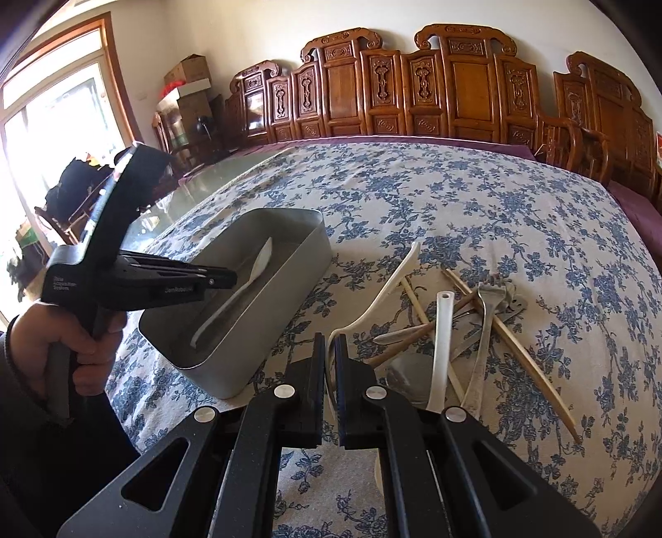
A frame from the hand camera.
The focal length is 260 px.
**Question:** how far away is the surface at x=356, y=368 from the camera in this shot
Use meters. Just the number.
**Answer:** 0.093

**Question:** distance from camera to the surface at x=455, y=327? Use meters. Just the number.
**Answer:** 0.191

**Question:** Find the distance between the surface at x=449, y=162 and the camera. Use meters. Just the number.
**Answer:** 0.457

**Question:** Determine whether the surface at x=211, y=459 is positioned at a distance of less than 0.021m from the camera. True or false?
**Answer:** False

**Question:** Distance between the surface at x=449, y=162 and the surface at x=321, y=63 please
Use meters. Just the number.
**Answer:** 1.218

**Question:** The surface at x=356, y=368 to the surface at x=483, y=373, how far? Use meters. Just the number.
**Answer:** 0.127

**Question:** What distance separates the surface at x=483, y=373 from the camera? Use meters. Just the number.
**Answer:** 0.155

